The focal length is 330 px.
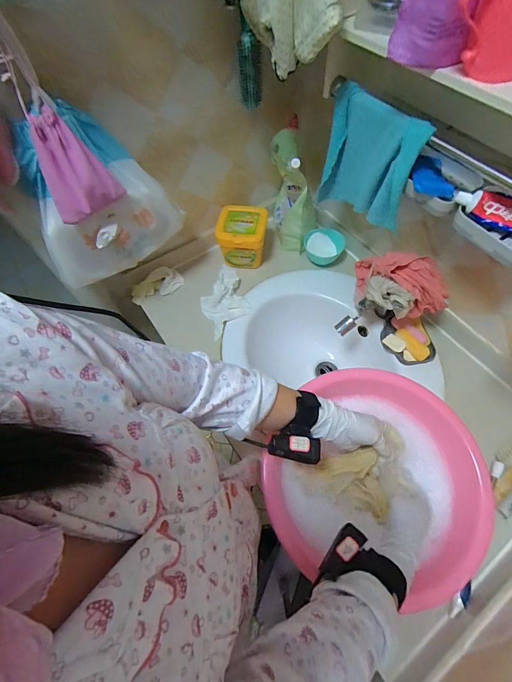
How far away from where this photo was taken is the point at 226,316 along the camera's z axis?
0.779 meters

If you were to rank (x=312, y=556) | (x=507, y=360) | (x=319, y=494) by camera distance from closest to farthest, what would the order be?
1. (x=312, y=556)
2. (x=319, y=494)
3. (x=507, y=360)

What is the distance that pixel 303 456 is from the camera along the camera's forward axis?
1.466 feet

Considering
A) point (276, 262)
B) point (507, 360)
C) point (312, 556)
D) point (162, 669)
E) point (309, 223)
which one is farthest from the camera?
point (276, 262)

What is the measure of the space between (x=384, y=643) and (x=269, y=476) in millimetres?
261

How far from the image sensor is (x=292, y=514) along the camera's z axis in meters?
0.523

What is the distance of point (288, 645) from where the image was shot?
0.324 meters

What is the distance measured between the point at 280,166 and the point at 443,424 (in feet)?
1.977

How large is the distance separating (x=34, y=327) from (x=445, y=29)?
523 millimetres

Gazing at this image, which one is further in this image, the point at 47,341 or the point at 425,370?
the point at 425,370

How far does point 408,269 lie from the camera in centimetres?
59.0

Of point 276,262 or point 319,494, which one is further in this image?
point 276,262

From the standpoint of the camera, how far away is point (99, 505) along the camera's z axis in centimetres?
21.2

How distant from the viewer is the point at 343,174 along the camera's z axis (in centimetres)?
62.3

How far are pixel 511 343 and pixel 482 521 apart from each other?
0.354m

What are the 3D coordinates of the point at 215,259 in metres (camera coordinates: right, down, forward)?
(-0.113, -0.226, 0.906)

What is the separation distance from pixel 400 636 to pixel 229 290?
722 mm

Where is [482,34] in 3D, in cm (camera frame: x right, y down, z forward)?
(24.2, -32.8, 35.1)

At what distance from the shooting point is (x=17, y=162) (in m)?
0.483

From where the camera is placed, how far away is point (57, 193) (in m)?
0.492

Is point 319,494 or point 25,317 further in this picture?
point 319,494

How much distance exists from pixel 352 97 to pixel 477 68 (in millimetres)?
195

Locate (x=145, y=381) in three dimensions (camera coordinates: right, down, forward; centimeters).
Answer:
(-10.8, 3.9, 32.1)
